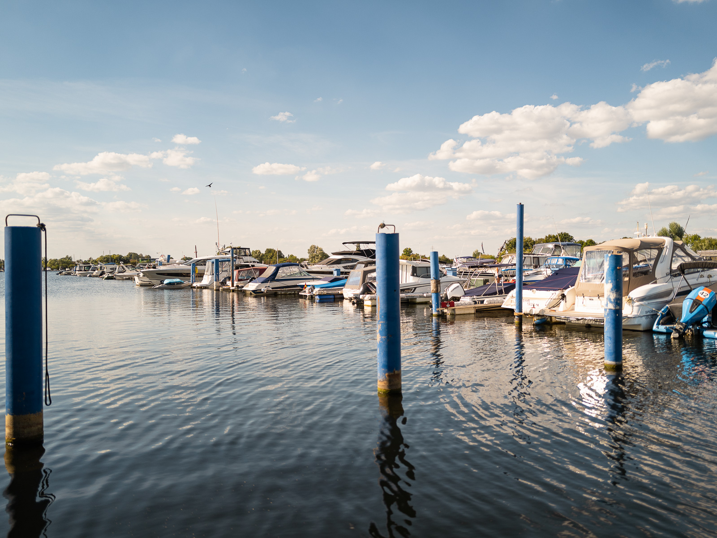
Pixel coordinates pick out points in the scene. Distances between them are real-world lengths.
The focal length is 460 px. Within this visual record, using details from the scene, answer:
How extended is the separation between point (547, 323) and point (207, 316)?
604 inches

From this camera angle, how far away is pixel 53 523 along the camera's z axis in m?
4.54

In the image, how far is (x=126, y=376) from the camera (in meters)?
10.5

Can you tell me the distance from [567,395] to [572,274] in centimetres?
1412

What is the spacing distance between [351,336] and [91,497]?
11.0m

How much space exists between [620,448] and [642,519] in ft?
5.63

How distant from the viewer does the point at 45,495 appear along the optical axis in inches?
201

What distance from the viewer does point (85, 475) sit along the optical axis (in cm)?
550

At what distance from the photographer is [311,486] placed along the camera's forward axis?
197 inches

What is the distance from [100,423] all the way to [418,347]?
838cm

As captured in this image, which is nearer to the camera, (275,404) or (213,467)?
(213,467)

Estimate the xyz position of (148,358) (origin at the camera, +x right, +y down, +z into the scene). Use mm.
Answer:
(-5510, 2365, 12448)

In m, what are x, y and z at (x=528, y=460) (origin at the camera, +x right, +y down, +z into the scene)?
(2.04, 2.30, 5.50)

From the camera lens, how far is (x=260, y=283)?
37.7 meters

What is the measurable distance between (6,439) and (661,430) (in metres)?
8.82

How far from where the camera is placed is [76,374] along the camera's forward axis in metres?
10.8

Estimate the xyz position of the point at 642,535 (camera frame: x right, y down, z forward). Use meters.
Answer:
(2.47, 2.31, 3.94)

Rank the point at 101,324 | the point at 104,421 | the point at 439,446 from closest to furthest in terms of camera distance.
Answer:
the point at 439,446 < the point at 104,421 < the point at 101,324

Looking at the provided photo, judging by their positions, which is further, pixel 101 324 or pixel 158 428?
pixel 101 324

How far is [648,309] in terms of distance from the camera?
14.5 m

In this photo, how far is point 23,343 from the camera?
19.2ft

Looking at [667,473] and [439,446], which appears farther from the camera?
[439,446]

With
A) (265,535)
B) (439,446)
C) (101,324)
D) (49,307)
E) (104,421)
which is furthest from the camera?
(49,307)
